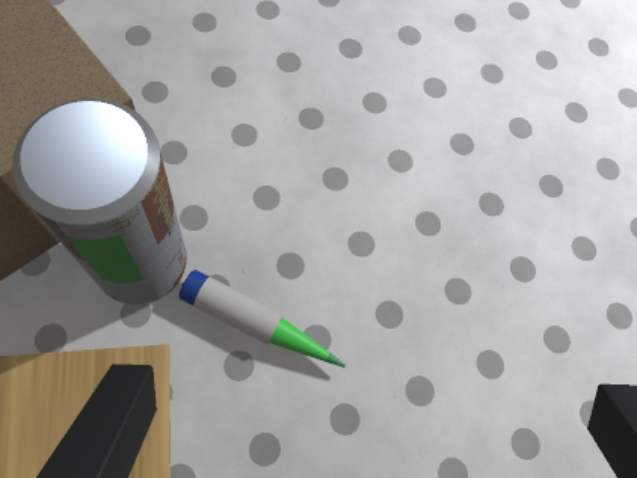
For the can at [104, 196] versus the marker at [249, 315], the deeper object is the marker.
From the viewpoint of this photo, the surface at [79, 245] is 22.8 centimeters away.
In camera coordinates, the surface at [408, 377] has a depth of 33.3 centimeters.
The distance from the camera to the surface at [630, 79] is 43.0 centimeters.
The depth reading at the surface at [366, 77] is 39.9 centimeters.
